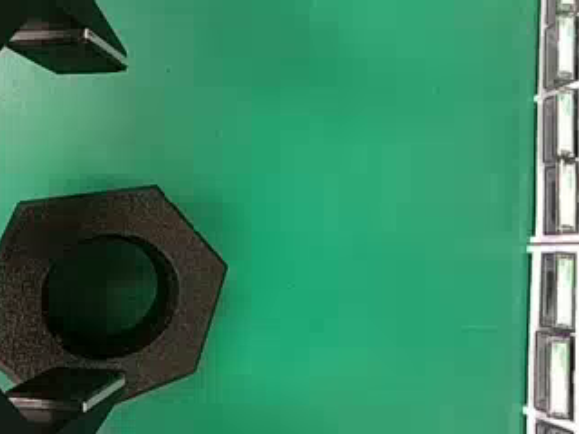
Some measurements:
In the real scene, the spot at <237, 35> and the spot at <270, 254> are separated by 15.3 centimeters, point to point.
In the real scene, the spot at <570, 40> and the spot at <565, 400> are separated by 35.8 centimeters, point to point.
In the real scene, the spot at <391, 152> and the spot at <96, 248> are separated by 22.7 centimeters, point to point.
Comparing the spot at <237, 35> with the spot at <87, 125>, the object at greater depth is the spot at <237, 35>.
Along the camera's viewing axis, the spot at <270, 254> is 26.8 centimeters out.
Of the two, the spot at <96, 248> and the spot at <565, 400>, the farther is the spot at <565, 400>.
